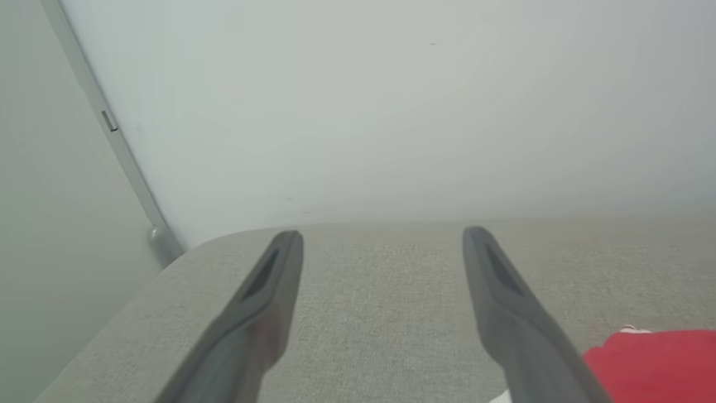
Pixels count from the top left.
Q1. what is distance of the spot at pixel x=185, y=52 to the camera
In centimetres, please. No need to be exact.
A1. I'd estimate 64 cm.

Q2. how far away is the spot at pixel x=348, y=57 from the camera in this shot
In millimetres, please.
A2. Estimated at 578 mm.

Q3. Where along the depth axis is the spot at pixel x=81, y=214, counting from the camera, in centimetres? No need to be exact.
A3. It's 67 cm away.

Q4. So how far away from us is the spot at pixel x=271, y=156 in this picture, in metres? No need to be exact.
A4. Its depth is about 0.69 m.

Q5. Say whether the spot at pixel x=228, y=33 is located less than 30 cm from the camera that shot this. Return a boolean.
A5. false

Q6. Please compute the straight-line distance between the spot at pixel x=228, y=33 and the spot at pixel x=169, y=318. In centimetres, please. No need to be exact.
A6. It comes to 42 cm.

